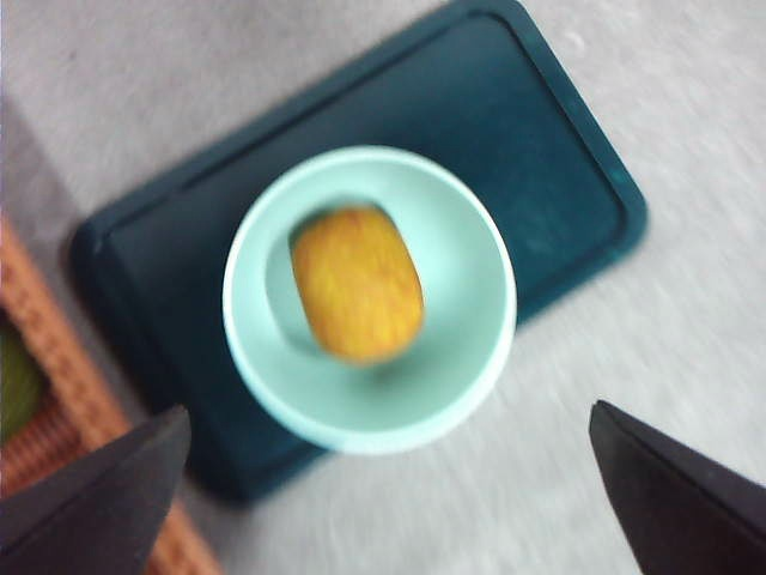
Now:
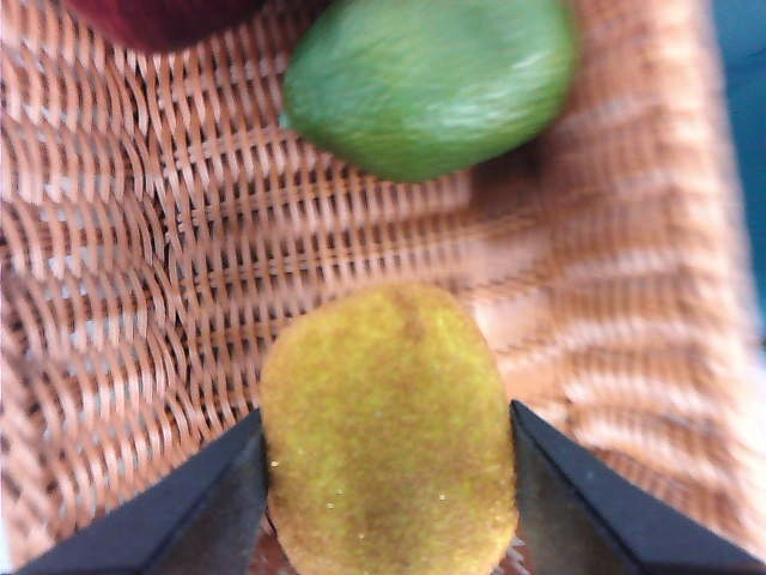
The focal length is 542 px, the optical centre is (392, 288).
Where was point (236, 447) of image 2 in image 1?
on the gripper
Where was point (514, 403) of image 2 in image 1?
on the gripper
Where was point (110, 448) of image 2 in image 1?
out of view
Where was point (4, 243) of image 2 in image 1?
out of view
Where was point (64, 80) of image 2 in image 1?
out of view
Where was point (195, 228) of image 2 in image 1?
out of view
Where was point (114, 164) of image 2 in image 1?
out of view
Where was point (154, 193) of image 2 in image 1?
out of view
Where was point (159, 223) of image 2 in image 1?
out of view
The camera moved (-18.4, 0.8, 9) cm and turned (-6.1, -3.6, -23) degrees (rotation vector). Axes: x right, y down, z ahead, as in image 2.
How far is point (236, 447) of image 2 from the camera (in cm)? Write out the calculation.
In image 1: it moves with the camera, so can't triangulate
Depth by eye: about 10.1 cm
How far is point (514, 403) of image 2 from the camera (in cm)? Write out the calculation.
In image 1: it moves with the camera, so can't triangulate
Depth by eye: about 12.1 cm
